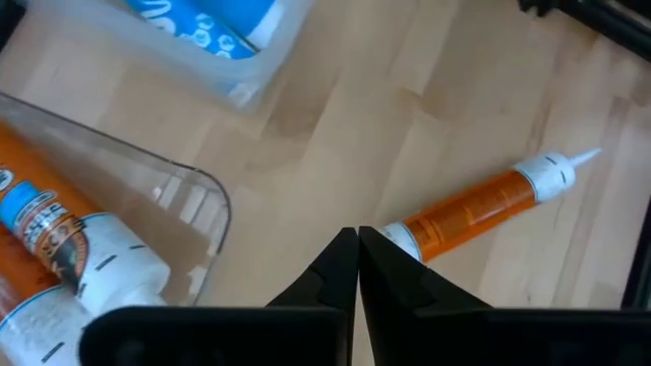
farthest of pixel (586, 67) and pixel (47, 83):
pixel (586, 67)
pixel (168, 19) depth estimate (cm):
27.3
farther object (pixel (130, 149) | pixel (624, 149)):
pixel (624, 149)
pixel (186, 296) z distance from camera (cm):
31.9
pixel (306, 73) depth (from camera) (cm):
35.8
